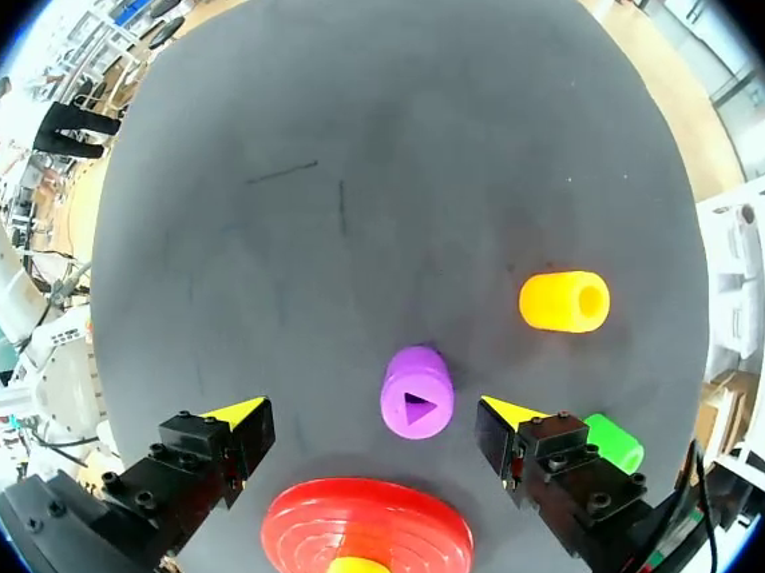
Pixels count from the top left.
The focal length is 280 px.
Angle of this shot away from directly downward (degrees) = 8
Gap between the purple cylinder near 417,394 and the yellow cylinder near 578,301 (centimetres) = 5.2
